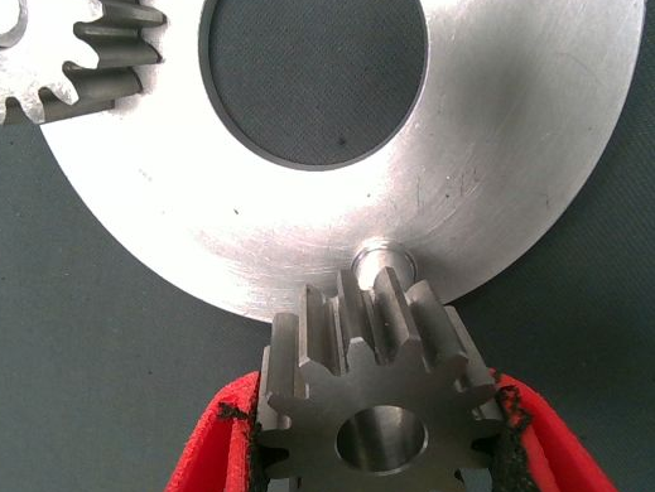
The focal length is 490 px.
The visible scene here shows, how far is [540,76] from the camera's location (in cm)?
10.6

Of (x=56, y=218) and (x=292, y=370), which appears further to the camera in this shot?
(x=56, y=218)

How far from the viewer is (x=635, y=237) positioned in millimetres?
126

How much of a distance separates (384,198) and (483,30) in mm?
43

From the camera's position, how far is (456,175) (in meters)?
0.116

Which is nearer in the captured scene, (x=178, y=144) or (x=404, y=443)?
(x=404, y=443)

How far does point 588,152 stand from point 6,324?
17.1cm

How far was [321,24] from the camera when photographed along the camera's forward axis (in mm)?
112

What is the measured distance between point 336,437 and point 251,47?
8.8 cm

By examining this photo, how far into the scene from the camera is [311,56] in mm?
115

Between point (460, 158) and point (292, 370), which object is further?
point (460, 158)

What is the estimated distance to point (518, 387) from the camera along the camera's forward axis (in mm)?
79

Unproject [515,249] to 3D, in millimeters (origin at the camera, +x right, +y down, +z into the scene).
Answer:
(47, 1, 121)

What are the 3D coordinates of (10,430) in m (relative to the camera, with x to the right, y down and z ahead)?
(-0.110, 0.064, 0.165)

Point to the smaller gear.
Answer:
(374,413)

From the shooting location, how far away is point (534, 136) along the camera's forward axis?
0.111 meters

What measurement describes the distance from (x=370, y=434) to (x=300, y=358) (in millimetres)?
25

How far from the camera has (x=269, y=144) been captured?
0.401ft
